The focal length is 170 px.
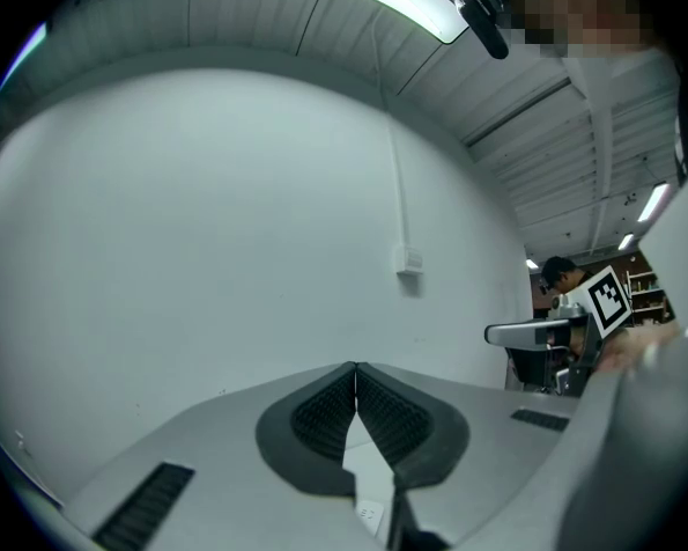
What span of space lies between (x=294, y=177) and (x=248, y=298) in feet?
1.152

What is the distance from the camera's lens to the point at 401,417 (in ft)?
0.204

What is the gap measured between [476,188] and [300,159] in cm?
126.4

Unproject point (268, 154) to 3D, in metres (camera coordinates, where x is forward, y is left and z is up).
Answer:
(0.434, 0.222, 0.356)

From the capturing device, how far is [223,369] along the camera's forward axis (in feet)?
1.022

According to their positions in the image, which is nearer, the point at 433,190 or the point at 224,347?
the point at 224,347

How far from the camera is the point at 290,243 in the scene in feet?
1.389

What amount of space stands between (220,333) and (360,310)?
347mm

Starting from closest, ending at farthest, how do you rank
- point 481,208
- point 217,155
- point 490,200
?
point 217,155, point 481,208, point 490,200

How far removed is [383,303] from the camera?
503 mm

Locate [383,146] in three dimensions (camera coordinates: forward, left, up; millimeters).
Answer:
(644, -165, 558)

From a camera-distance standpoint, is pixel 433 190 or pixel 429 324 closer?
pixel 429 324

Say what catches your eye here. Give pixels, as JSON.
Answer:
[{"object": "strip", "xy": [369, 515]}]

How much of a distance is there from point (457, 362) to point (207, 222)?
97.4 cm

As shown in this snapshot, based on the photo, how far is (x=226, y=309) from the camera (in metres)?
0.339

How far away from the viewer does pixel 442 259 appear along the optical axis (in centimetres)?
65.7

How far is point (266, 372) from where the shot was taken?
0.348 meters

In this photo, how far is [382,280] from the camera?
516 mm
